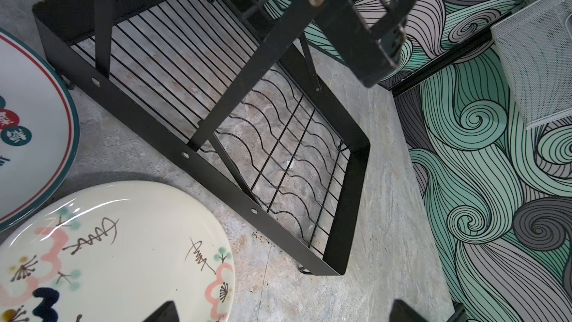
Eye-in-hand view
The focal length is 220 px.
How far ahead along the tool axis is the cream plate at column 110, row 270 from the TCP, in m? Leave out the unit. 0.095
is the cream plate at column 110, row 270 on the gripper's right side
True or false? false
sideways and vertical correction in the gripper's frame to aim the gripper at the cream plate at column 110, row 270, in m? left 0.166; down 0.078
